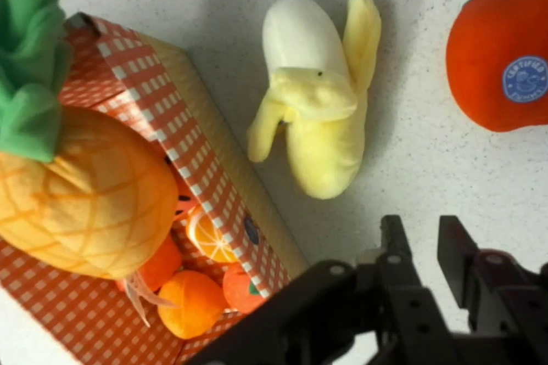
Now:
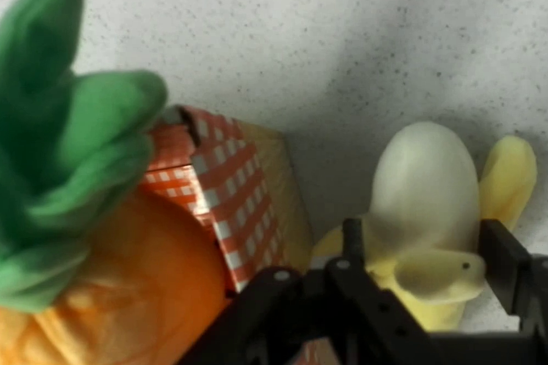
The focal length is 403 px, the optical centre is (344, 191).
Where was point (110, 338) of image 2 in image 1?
[103, 175]
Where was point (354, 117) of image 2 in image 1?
[250, 15]
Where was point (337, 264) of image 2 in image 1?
on the gripper
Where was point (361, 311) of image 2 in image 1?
on the gripper
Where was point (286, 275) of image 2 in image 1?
on the gripper
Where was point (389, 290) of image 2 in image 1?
on the gripper
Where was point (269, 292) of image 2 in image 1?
on the gripper
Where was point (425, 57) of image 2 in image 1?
out of view
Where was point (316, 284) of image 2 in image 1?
on the gripper
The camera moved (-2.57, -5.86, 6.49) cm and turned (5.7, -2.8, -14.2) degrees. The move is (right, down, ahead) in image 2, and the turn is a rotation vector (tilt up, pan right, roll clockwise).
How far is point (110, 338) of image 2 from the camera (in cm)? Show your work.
In image 1: (103, 175)
Lens distortion: small
Corrected for the turn = (103, 175) rotated by (-5.7, 2.8, 14.2) degrees = (136, 160)
Parallax in y = 160 - 338 = -178 px
Pixels from centre = 160 - 191 = -31 px
Depth = (focal length * move down - pixels from centre * move ahead) / parallax = (403 * (-5.86) - (-31) * 6.49) / (-178) = (-2361.58 - (-201.19)) / (-178) = -2160.39 / (-178) = 12.1 cm
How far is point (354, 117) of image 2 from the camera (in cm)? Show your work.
In image 1: (250, 15)
Lens distortion: small
Corrected for the turn = (250, 15) rotated by (-5.7, 2.8, 14.2) degrees = (313, 47)
Parallax in y = 47 - 117 = -70 px
Pixels from centre = 47 - 191 = -144 px
Depth = (focal length * move down - pixels from centre * move ahead) / parallax = (403 * (-5.86) - (-144) * 6.49) / (-70) = (-2361.58 - (-934.56)) / (-70) = -1427.02 / (-70) = 20.4 cm
